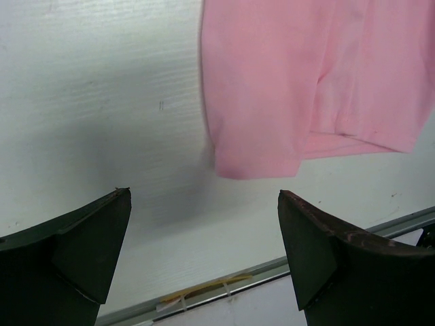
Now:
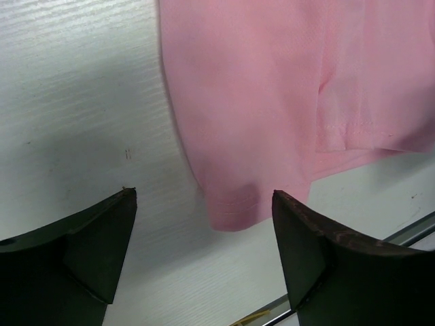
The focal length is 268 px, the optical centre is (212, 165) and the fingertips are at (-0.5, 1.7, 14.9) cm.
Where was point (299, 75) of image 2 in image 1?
[303, 66]
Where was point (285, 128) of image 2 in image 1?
[287, 107]
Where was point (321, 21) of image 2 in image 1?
[326, 24]
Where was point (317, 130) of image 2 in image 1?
[312, 113]
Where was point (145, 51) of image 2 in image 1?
[187, 47]
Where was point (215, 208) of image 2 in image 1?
[222, 166]
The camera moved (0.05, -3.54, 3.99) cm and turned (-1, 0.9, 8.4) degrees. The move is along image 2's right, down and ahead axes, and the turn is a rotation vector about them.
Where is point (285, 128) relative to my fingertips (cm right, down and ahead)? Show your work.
In image 1: (287, 107)
Lens distortion: small
Without the rotation = (287, 107) rotated by (1, -0.9, -8.4) degrees = (273, 92)
Shift in y = 92 - 128 = -36 px
Pixels from centre = 92 - 165 = -73 px
Depth = (focal length × move down - pixels from centre × move ahead) / shift = (268 × (-3.54) - (-73) × 3.99) / (-36) = (-948.72 - (-291.27)) / (-36) = -657.45 / (-36) = 18.3 cm
Right of the camera = (x - centre x) × depth / focal length = (285 - 212) × 18.3 / 268 = 5.0 cm
Down from the camera = (y - centre y) × depth / focal length = (128 - 165) × 18.3 / 268 = -2.5 cm
From the fingertips = (right, down, depth) - fingertips = (5.0, -2.5, 18.3) - (-0.5, 1.7, 14.9) = (5.5, -4.2, 3.4) cm
Between the fingers? no
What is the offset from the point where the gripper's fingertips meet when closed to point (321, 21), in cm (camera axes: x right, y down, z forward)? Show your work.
In image 1: (326, 24)
Lens distortion: small
Without the rotation = (326, 24) rotated by (1, -0.9, -8.4) degrees = (300, 4)
Shift in x = 300 - 321 = -21 px
Pixels from centre = 300 - 212 = 88 px
Depth = (focal length × move right - pixels from centre × move ahead) / shift = (268 × 0.05 - 88 × 3.99) / (-21) = (13.4 - 351.12) / (-21) = -337.72 / (-21) = 16.1 cm
Right of the camera ≈ 6.6 cm
Down from the camera ≈ -8.8 cm
From the fingertips = (right, down, depth) - fingertips = (6.6, -8.8, 16.1) - (-0.5, 1.7, 14.9) = (7.1, -10.5, 1.2) cm
Between the fingers? no
